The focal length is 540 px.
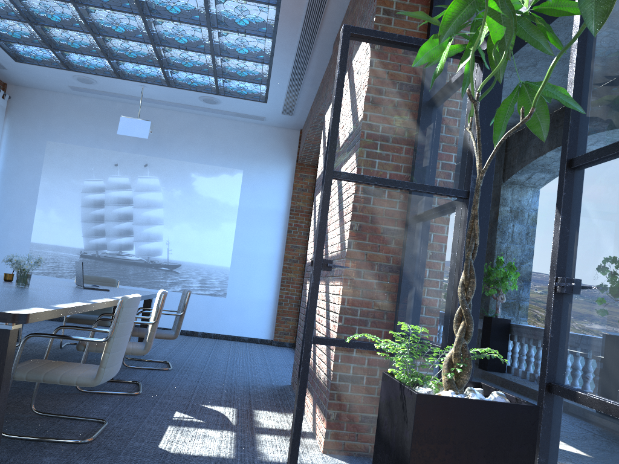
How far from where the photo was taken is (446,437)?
1.32 m

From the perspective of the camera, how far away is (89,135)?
31.2 ft

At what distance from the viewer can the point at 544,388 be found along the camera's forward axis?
1951mm

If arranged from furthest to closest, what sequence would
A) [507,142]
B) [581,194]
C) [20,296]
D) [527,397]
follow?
[507,142], [527,397], [20,296], [581,194]

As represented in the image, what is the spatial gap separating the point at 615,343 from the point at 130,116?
9386 mm

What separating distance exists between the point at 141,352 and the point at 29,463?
183 centimetres

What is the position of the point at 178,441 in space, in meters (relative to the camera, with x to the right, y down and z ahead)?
(-0.86, 1.24, 3.54)

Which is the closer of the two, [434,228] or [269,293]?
[434,228]

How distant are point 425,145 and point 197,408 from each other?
116 inches

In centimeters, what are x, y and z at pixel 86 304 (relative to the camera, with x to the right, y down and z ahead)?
(-152, 35, 366)

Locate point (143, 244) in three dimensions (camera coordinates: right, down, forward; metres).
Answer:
(-2.96, -0.16, 9.54)

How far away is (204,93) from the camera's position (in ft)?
28.2

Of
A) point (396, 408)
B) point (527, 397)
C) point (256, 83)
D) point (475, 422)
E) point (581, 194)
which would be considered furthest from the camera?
point (256, 83)

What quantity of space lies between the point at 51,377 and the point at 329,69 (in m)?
4.90

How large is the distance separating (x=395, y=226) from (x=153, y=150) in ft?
25.7

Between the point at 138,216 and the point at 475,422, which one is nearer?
the point at 475,422

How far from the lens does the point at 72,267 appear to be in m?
9.37

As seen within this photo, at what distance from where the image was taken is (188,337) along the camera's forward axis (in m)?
9.35

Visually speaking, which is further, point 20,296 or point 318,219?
point 20,296

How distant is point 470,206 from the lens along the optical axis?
2751 millimetres

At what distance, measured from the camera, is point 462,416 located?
133 cm

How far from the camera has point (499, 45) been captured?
70.8 inches

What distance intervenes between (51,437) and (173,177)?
6.89 metres
